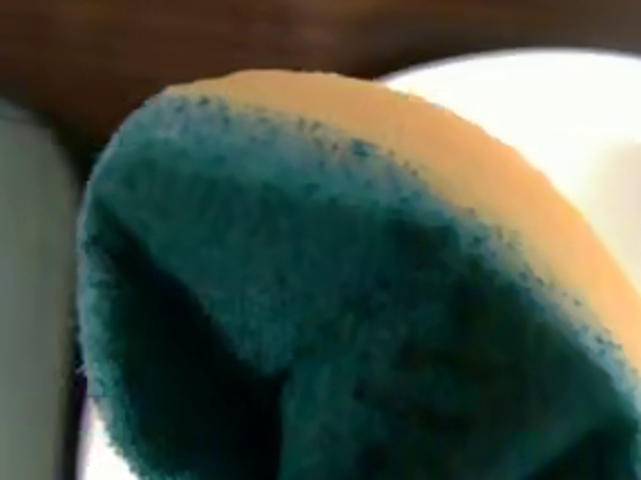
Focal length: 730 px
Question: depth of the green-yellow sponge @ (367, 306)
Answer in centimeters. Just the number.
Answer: 6.8

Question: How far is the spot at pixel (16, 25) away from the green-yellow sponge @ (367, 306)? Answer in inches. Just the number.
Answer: 6.1

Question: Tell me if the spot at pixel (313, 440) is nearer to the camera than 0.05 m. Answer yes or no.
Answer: no

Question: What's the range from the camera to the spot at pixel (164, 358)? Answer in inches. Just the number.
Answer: 3.0

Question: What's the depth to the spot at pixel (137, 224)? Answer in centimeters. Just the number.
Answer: 7.1

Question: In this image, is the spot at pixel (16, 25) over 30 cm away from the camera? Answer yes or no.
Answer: no

